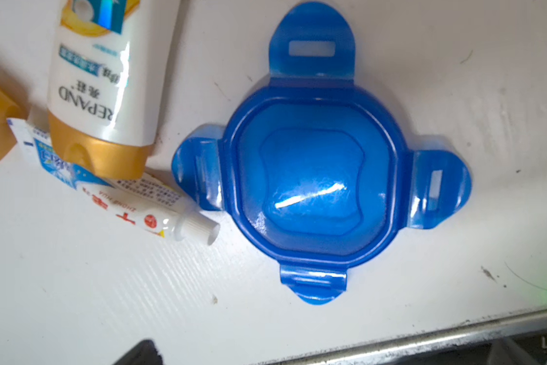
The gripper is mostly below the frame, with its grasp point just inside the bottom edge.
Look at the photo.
Operator: How far does the blue lid at (313, 172) sit from the gripper fingertips?
Robot: 7.1 centimetres
Operator: With 3 centimetres more along my pointing direction, would I still be short of the small toothpaste tube at (143, 203)?
Robot: yes
Operator: I need to point straight at the small toothpaste tube at (143, 203). How much left/right, how much up/down?
Robot: left: 8.3 centimetres, then up: 0.8 centimetres
